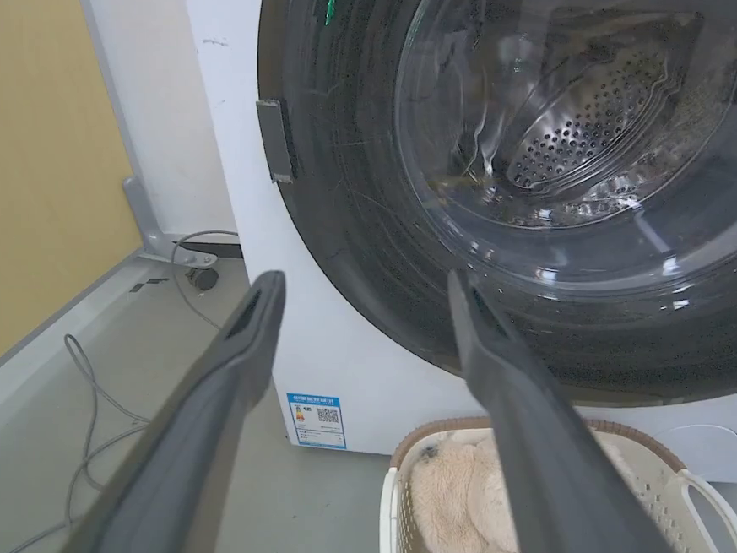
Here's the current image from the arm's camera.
Check whether the distance from the camera to the spot at pixel 627,414 is below 19 cm.
Nope

I'd like to know which is nearer the camera: the spot at pixel 680,423 or the washing machine door at 598,337. Reply in plain English.
The washing machine door at 598,337, it seems.

between the spot at pixel 544,252 and the spot at pixel 459,397 which is further from camera
Reply in plain English.
The farther one is the spot at pixel 459,397.

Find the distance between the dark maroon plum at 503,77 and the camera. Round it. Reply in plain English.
This photo doesn't show any dark maroon plum.

